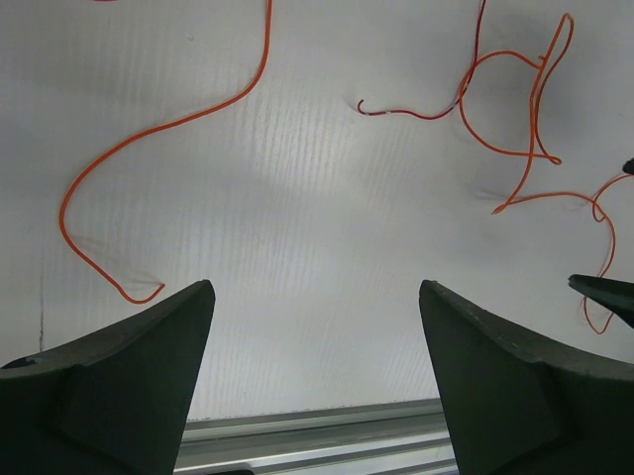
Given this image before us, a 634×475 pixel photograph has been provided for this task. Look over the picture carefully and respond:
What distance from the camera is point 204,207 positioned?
216 mm

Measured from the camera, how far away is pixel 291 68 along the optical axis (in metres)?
0.203

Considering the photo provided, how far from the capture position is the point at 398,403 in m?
0.331

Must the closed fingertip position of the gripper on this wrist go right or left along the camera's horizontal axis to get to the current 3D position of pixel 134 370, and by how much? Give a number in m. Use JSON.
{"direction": "left", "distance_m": 0.037}

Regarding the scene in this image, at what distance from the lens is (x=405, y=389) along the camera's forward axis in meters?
0.327

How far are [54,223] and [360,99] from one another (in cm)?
17.5

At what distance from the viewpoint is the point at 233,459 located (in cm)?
29.1

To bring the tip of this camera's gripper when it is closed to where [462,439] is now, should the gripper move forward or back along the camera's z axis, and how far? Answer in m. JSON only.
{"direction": "back", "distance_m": 0.044}

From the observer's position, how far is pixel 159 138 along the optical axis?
0.195m

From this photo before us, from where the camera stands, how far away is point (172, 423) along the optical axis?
0.110 metres

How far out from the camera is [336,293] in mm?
267

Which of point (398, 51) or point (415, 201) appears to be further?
point (415, 201)

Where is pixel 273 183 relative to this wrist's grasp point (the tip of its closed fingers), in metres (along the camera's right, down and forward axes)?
(-0.017, -0.056, 0.074)

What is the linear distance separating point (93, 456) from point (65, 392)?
0.061 ft

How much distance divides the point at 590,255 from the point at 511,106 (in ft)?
0.597

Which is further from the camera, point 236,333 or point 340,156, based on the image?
point 236,333

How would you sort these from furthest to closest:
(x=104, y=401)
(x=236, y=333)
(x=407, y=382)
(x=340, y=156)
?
1. (x=407, y=382)
2. (x=236, y=333)
3. (x=340, y=156)
4. (x=104, y=401)

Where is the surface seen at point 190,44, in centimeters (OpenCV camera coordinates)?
(-5.5, -10.0, 18.4)

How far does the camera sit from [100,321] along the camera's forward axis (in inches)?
8.70

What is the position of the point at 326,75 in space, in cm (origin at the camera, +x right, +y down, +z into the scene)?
(1.1, -9.7, 21.1)

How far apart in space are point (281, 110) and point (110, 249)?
0.390ft

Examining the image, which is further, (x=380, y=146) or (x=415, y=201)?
(x=415, y=201)

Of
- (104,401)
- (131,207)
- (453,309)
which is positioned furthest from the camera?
(131,207)

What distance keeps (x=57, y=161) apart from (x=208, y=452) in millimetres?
219

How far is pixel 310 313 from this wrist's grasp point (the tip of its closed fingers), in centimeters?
12.0

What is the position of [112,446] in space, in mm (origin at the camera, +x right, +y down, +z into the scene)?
(-39, 40, 80)

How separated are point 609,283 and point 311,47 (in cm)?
21.3
